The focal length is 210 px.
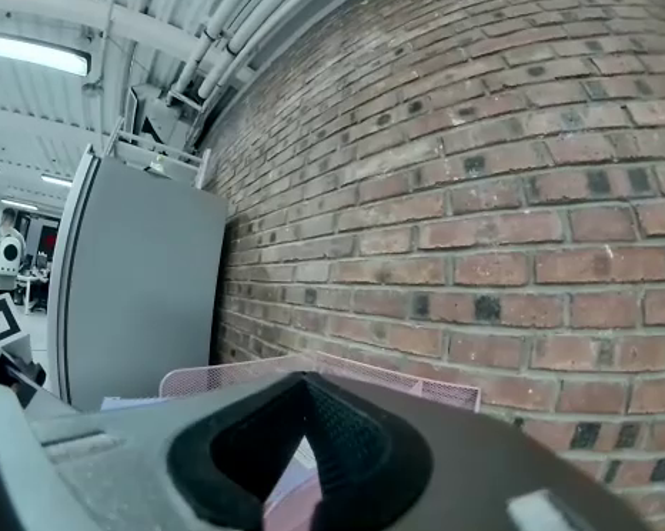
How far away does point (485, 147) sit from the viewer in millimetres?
314

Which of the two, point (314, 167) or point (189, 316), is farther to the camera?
point (189, 316)

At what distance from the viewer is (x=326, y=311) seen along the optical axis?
1.566 ft

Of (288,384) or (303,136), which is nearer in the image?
(288,384)

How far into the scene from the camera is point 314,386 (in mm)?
95

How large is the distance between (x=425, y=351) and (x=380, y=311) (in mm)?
107

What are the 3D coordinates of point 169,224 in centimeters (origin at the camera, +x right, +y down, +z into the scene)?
(-54.4, -14.0, 59.7)

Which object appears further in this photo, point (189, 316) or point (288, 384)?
point (189, 316)

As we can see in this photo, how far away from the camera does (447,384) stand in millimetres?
299

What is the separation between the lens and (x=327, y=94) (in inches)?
23.70

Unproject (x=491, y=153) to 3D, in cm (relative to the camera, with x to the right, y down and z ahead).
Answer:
(27.4, -18.7, 30.7)

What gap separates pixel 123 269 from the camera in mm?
481

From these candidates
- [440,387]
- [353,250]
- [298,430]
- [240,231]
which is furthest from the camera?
[240,231]

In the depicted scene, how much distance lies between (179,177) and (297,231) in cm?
122.1

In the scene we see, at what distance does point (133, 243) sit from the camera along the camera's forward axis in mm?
505

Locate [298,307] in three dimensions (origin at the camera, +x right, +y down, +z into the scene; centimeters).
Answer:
(-8.4, 10.7, 53.3)

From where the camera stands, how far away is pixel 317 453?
0.273 feet

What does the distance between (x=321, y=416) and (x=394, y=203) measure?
0.398m

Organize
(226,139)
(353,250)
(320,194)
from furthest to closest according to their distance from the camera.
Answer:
(226,139), (320,194), (353,250)

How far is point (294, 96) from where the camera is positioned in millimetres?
738

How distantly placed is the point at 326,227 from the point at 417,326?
30.2cm

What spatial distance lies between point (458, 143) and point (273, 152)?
0.651m

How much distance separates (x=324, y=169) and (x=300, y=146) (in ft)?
0.580
